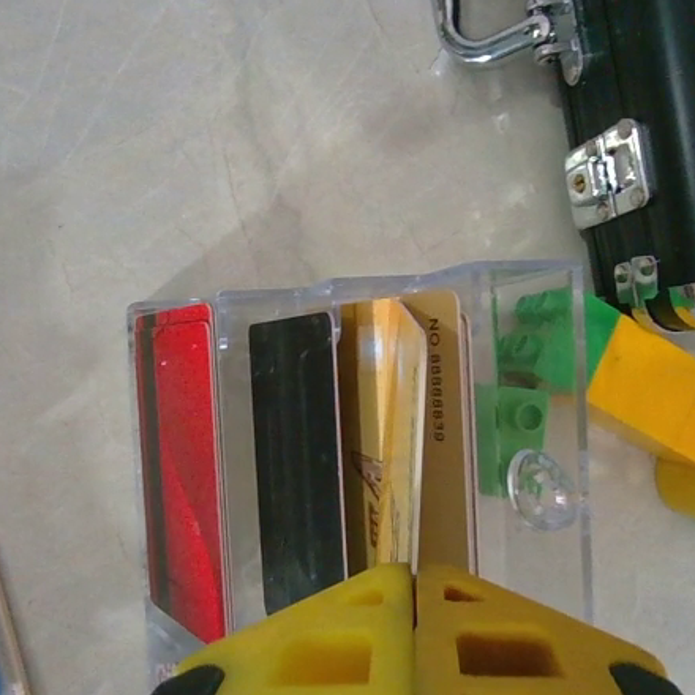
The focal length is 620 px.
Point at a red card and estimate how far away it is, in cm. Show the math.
Position in the image: (179, 462)
Edges: (173, 306), (186, 631)
Size in pixels = √((186 − 173)² + (631 − 306)²) = 325 px
Real size ≈ 9.0 cm
Distance = focal length × real size / size in pixels = 620 × 9.0 / 325 = 17.2 cm
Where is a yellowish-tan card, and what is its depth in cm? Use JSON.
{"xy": [436, 406], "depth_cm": 12.5}
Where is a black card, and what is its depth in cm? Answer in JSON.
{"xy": [297, 462], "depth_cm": 15.2}
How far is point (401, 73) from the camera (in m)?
0.21
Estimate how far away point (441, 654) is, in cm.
6.6
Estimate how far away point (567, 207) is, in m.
0.23
